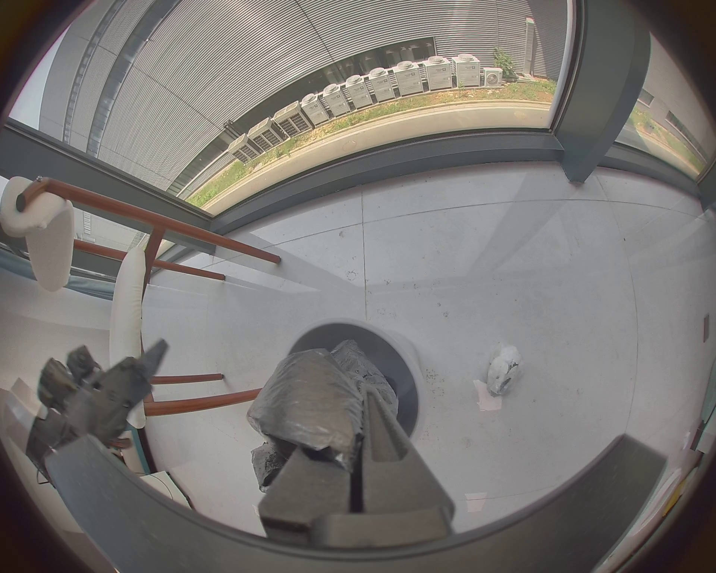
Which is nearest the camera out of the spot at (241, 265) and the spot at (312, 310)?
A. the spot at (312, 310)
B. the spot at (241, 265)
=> A
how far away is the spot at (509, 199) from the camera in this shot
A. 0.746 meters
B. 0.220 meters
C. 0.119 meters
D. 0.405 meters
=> D
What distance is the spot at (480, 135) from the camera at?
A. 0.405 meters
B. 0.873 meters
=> A
